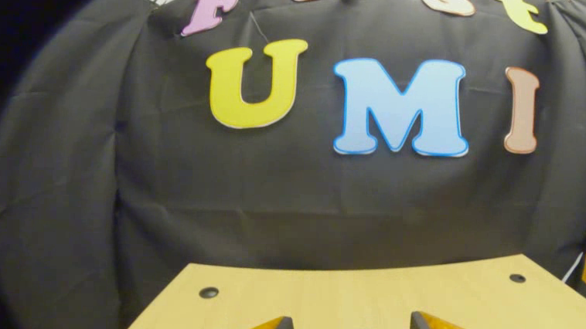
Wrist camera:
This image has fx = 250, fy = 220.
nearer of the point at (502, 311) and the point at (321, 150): The point at (502, 311)
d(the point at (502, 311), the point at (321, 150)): 69.0 centimetres
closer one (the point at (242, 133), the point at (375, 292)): The point at (375, 292)
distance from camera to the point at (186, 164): 79.4 centimetres
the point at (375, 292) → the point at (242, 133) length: 63.3 centimetres
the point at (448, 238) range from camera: 61.2 centimetres
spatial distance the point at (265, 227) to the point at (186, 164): 36.7 centimetres
